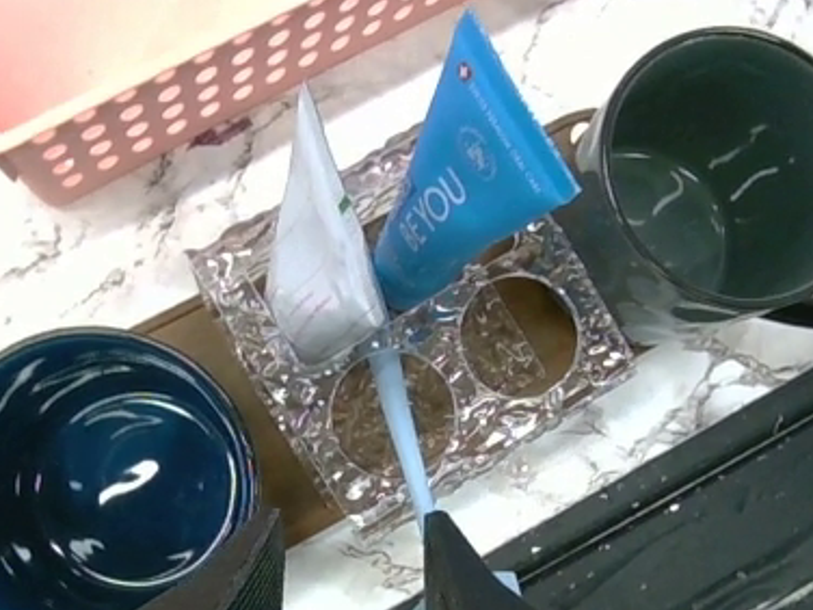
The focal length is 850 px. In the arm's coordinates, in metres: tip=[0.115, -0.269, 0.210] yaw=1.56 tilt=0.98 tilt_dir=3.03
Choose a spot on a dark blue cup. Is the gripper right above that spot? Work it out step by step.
Dark blue cup: pixel (89, 466)
Spot straight below the gripper: (306, 520)
Offset right in the picture ≈ -0.077 m
Offset up in the picture ≈ 0.019 m
Picture right, in the arm's axes = (cos(yaw), sin(yaw)) = (cos(1.56), sin(1.56)) = (0.011, 1.000)
Picture up, in the arm's axes = (-sin(yaw), cos(yaw)) = (-1.000, 0.011)
Move = offset right · picture right + offset up · picture up = -0.077 · (0.011, 1.000) + 0.019 · (-1.000, 0.011) = (-0.020, -0.077) m
Target = tip + move = (0.115, -0.269) + (-0.020, -0.077) = (0.095, -0.346) m
Distance to move = √((-0.020)² + (-0.077)²) = 0.080 m
Lined up (within 0.02 m)? 0.080 ≥ 0.02, so no
